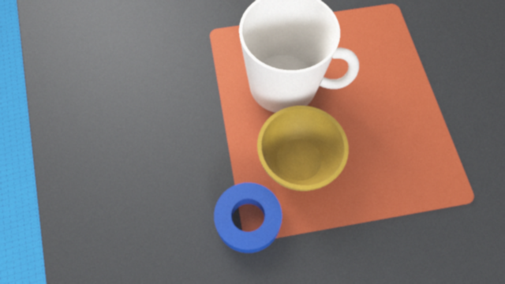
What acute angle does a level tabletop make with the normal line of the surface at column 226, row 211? Approx. 90°.
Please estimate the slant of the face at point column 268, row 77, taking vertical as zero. Approx. 5°.
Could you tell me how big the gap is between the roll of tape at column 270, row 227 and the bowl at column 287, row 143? Approx. 1.1 centimeters.
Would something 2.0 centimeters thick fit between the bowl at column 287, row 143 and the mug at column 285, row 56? No.
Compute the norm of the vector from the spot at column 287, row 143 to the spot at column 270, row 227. Approx. 9.3 centimeters.
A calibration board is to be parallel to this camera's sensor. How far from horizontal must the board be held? Approx. 24°.
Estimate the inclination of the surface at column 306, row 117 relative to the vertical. Approx. 19°.
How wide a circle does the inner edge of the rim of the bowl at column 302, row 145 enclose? Approx. 7.9 centimeters.
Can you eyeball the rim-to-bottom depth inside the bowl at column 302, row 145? Approx. 3.6 centimeters.
